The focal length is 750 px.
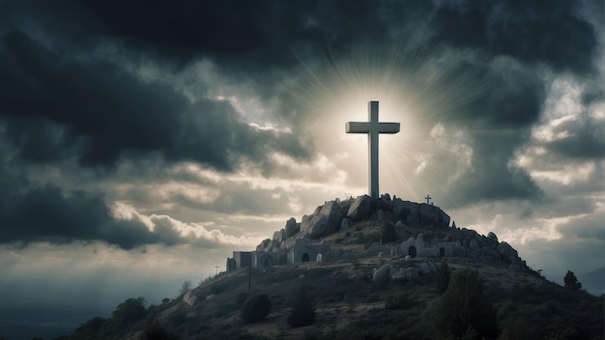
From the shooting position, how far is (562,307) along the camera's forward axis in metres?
79.6

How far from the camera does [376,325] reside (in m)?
74.7

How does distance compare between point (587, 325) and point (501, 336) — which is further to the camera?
point (587, 325)

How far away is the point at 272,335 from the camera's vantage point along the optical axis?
7762 cm

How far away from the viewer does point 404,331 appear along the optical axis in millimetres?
70562

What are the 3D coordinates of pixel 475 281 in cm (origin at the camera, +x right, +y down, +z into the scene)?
(1611, 1037, 6994)

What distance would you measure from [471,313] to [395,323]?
944 centimetres

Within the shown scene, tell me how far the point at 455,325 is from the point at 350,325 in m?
12.2

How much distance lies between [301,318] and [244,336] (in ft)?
20.3

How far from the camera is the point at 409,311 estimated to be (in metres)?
77.1

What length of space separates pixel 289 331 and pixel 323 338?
569 cm

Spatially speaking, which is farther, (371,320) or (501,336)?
(371,320)

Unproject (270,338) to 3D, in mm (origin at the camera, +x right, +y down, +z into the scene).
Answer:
(-3300, 17190, 76750)

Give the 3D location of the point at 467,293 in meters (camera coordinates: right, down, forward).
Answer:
(15.02, 11.23, 68.62)

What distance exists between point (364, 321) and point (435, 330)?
9676mm

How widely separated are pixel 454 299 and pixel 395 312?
410 inches

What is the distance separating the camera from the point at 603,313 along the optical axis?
78.3 meters

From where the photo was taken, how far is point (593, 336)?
70.8m

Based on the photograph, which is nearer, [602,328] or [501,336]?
[501,336]

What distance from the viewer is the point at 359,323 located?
2970 inches

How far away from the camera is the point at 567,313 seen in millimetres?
77125
